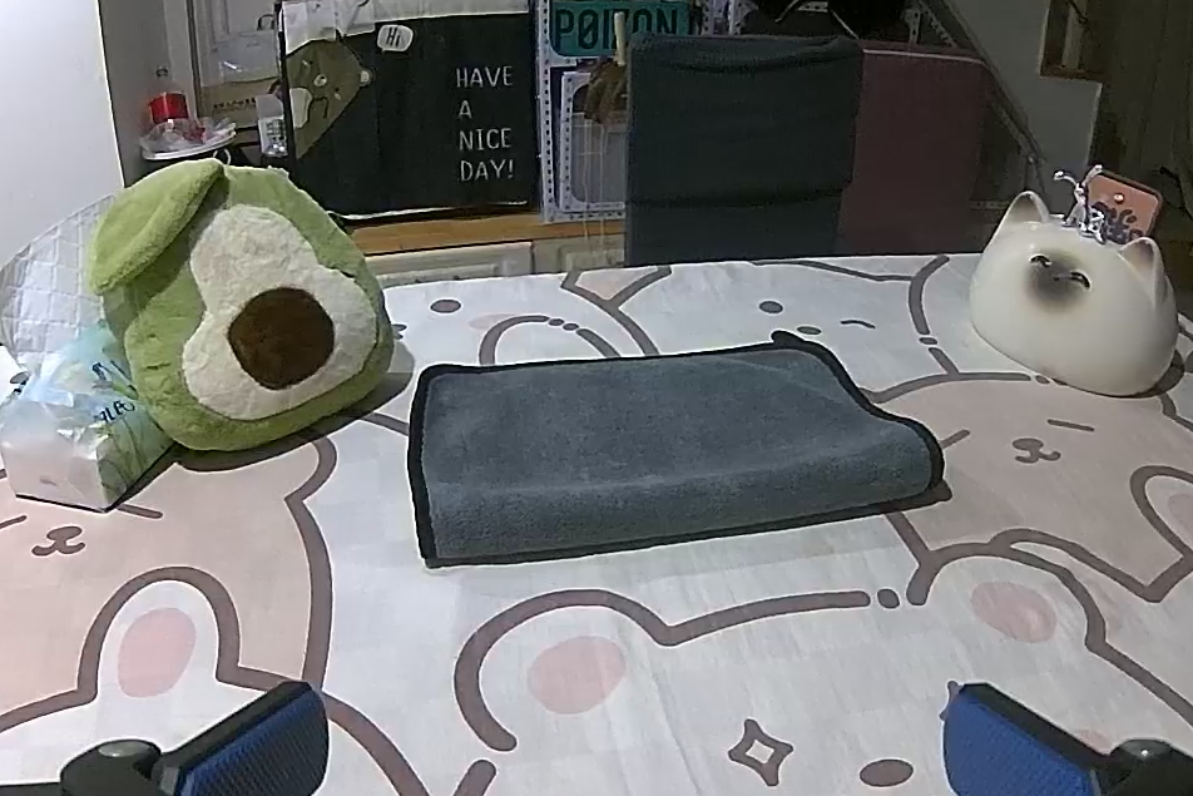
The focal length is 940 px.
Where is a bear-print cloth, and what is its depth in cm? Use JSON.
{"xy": [514, 688], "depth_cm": 41.2}
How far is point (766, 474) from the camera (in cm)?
50.5
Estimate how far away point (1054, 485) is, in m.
0.548
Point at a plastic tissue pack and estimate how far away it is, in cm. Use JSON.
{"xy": [75, 425], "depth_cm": 47.8}
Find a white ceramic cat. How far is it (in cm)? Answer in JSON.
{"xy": [1078, 306], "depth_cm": 62.2}
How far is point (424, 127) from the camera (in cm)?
211.1
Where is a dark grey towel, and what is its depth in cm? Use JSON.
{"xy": [664, 450], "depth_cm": 54.7}
